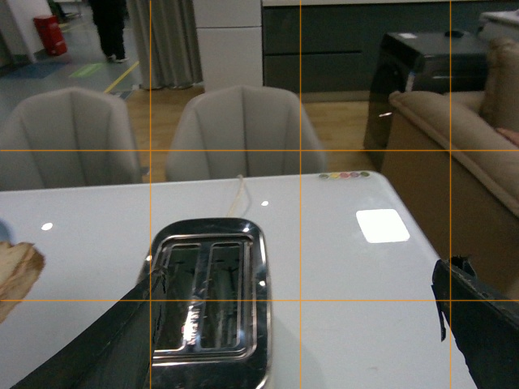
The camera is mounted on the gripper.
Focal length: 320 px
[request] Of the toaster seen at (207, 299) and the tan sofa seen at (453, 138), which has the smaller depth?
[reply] toaster
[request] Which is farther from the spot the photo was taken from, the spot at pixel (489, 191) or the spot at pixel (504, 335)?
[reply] spot at pixel (489, 191)
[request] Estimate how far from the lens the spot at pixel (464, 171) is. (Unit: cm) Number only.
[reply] 115.6
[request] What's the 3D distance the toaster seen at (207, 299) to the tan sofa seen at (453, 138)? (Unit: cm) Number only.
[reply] 123.0
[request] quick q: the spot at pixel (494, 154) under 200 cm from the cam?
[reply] Yes
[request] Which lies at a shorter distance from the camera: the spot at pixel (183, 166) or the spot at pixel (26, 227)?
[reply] spot at pixel (26, 227)
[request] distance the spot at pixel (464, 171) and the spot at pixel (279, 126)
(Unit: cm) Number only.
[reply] 71.3
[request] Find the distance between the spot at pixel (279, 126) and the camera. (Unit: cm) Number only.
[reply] 98.8
